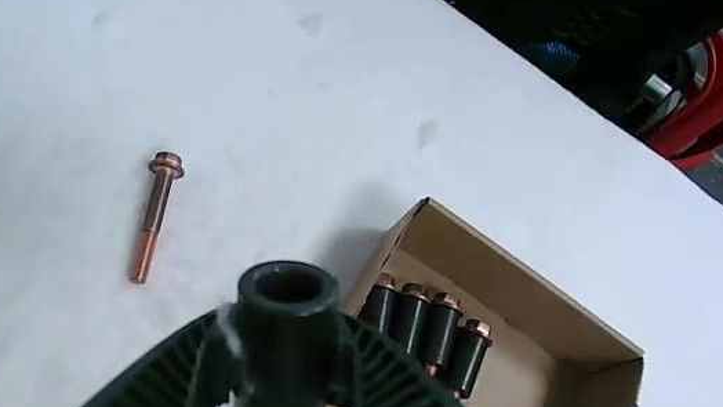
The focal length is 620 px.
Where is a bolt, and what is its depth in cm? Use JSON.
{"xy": [166, 164], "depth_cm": 35.7}
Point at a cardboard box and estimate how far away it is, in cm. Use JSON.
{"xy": [558, 384], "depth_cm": 38.7}
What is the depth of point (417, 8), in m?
0.467
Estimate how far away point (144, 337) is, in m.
0.324
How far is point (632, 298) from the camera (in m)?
0.427
